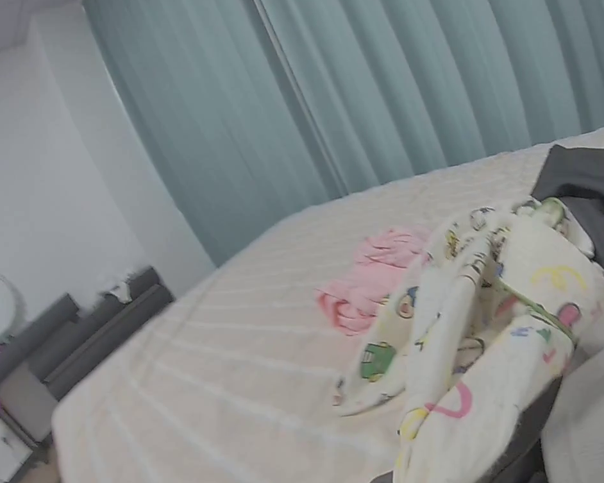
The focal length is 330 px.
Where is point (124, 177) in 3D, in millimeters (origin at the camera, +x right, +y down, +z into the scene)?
(-1448, -540, 2675)

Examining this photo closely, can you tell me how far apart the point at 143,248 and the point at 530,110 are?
274.0 cm

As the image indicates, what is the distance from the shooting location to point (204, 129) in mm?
2281

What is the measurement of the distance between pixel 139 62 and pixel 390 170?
2085mm

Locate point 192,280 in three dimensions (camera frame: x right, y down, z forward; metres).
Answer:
(-0.944, 0.310, 2.882)

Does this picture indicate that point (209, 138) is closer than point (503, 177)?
No

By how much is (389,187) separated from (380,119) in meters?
0.430

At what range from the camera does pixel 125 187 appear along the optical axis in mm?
2666

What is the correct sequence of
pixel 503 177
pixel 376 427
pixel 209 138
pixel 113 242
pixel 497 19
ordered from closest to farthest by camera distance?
pixel 376 427
pixel 503 177
pixel 497 19
pixel 209 138
pixel 113 242

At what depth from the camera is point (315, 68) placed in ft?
5.284

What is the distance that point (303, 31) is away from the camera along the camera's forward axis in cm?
155.2

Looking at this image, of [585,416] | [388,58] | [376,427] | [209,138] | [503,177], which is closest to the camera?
[585,416]

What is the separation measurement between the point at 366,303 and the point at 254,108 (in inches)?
69.93

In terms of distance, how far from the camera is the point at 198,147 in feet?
7.864

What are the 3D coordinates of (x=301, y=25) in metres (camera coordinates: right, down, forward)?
(-0.056, -1.055, 1.550)

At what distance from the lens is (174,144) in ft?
8.346

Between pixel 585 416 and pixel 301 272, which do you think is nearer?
pixel 585 416

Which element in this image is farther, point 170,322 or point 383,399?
point 170,322

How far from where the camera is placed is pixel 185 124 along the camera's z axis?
2362mm

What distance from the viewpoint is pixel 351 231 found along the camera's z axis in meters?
0.975

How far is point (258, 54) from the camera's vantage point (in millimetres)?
1763

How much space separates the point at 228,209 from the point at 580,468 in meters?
2.547

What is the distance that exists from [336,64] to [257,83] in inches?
20.17
